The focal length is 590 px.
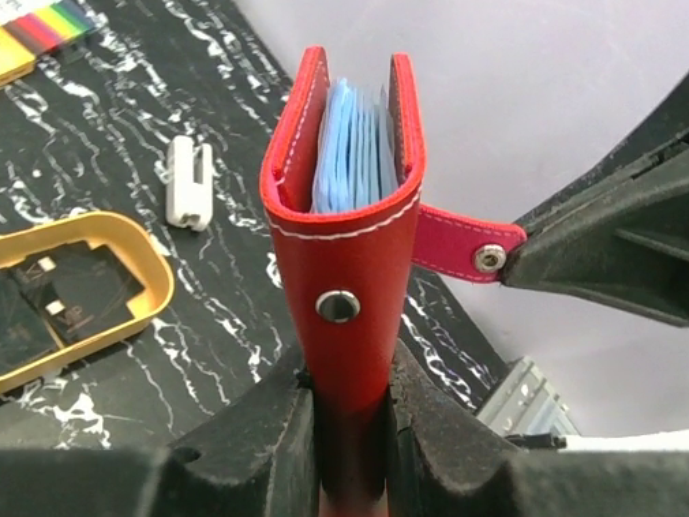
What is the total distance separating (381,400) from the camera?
113mm

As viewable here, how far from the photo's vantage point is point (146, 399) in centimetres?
47.9

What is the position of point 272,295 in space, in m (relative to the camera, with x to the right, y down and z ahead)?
(-0.074, 0.039, 0.616)

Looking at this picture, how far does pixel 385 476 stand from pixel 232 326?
459 millimetres

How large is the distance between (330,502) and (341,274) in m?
0.068

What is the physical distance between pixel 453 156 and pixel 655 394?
1.338 ft

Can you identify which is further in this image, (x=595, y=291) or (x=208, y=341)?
(x=208, y=341)

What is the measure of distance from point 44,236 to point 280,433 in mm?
450

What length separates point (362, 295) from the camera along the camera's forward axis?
0.305 ft

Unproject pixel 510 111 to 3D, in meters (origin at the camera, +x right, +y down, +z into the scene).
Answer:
(0.206, -0.181, 0.725)

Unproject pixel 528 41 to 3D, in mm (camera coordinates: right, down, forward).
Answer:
(217, -254, 690)

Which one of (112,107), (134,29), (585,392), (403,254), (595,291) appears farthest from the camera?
(585,392)

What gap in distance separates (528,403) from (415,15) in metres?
0.527

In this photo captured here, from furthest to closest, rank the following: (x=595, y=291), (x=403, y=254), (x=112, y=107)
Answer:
(x=112, y=107), (x=595, y=291), (x=403, y=254)

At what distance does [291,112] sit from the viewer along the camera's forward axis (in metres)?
0.109

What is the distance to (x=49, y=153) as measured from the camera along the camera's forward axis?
0.547 m

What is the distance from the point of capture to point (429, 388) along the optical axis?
10.5cm

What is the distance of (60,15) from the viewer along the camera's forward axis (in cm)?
62.8

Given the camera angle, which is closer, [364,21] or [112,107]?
[112,107]

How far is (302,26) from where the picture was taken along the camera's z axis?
2.815 feet

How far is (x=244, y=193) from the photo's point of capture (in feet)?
2.201

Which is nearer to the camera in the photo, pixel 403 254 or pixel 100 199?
pixel 403 254

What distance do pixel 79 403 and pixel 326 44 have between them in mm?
598
